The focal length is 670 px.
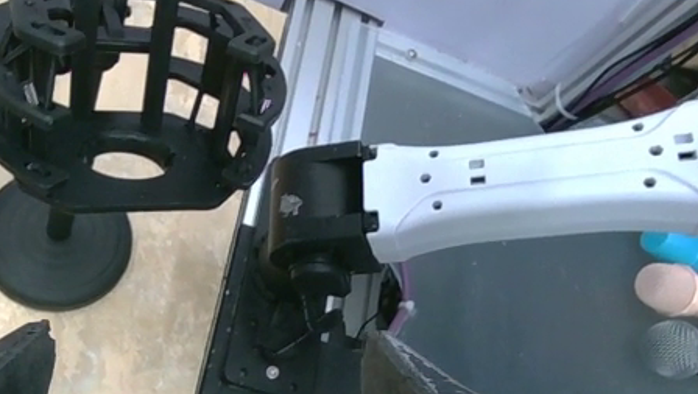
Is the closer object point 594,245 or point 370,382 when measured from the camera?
point 370,382

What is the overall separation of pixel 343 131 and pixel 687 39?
304 millimetres

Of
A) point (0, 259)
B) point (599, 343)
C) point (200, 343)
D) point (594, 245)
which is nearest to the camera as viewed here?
point (0, 259)

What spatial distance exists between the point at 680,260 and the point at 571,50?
22.8cm

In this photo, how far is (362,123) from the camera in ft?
2.104

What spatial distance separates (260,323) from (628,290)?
0.385 meters

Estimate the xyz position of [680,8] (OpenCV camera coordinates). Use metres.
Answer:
(0.275, -0.158, 0.621)

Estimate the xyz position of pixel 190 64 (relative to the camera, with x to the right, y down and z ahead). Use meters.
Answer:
(-0.064, -0.053, 0.266)

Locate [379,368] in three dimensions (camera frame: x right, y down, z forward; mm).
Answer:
(5, 33, 130)

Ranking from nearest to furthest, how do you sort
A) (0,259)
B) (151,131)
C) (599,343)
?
(151,131)
(0,259)
(599,343)

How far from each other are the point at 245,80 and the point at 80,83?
5.7 centimetres

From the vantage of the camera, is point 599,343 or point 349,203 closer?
point 349,203

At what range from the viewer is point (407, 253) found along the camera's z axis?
419 mm

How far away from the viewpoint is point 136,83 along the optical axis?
56.2 cm

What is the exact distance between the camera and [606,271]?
0.691 meters

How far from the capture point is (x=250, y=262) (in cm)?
52.4

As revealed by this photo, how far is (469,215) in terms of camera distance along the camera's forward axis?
15.66 inches

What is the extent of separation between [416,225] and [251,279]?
0.553 ft

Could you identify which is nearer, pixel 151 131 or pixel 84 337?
pixel 151 131

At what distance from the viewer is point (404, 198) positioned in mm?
401

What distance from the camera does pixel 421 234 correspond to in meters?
0.407

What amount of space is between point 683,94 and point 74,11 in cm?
68.3

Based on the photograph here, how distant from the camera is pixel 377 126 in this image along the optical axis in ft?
2.129
